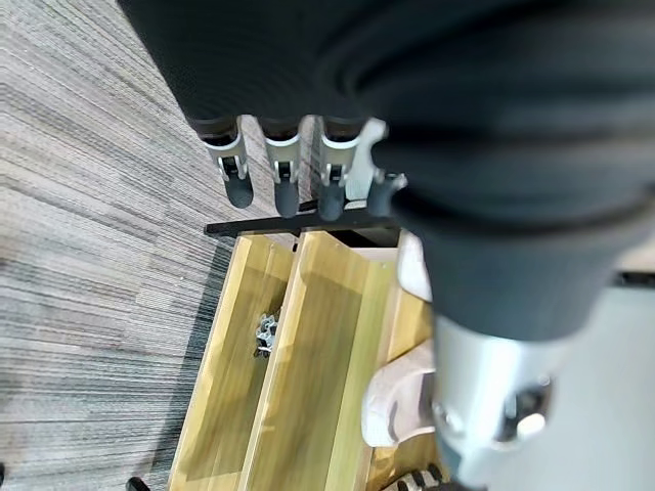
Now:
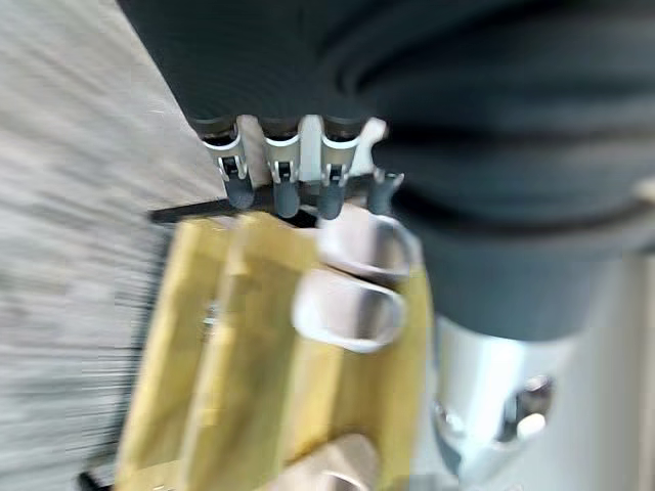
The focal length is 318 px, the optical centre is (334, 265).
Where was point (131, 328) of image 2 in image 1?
[187, 338]
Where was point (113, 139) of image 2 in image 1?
[178, 155]
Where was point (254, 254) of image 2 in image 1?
[311, 271]
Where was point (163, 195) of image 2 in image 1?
[219, 210]
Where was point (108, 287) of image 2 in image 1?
[169, 296]
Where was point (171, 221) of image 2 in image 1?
[226, 235]
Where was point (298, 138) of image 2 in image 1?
on the gripper
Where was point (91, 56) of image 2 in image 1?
[162, 76]
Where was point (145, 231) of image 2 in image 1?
[202, 243]
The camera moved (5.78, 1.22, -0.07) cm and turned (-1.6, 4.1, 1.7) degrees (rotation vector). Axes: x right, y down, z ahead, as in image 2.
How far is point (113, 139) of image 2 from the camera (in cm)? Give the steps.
In image 1: (178, 155)
Lens distortion: small
With the camera's turn undone = (178, 155) rotated by (1.6, -4.1, -1.7) degrees = (143, 146)
Shift in x = 143 - 113 = 30 px
Pixels from centre = 143 - 334 = -191 px
Depth = (focal length * move right - pixels from centre * move ahead) / shift = (318 * 5.78 - (-191) * (-0.07)) / 30 = (1838.04 - 13.37) / 30 = 1824.67 / 30 = 60.8 cm
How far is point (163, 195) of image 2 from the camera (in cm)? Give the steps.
In image 1: (219, 210)
Lens distortion: small
With the camera's turn undone = (219, 210) rotated by (1.6, -4.1, -1.7) degrees = (190, 203)
Shift in x = 190 - 163 = 27 px
Pixels from centre = 190 - 334 = -144 px
Depth = (focal length * move right - pixels from centre * move ahead) / shift = (318 * 5.78 - (-144) * (-0.07)) / 27 = (1838.04 - 10.08) / 27 = 1827.96 / 27 = 67.7 cm
